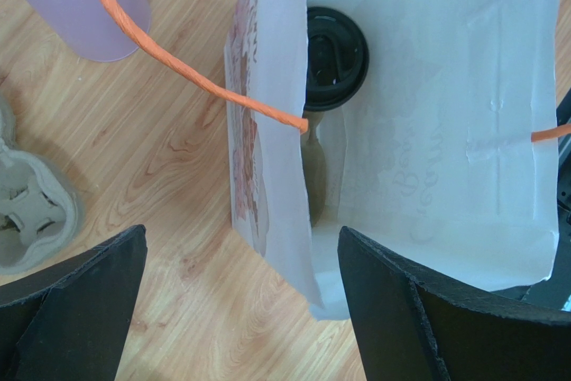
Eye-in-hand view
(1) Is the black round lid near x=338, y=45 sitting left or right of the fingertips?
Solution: right
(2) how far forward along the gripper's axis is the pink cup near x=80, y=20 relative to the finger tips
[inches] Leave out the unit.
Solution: 9.1
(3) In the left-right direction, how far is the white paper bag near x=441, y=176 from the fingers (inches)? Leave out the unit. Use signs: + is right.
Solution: 5.4
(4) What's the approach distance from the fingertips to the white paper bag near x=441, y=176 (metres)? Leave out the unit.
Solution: 0.081
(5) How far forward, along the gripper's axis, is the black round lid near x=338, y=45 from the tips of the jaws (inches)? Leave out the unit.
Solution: 8.1
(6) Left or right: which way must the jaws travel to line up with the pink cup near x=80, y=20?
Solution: left
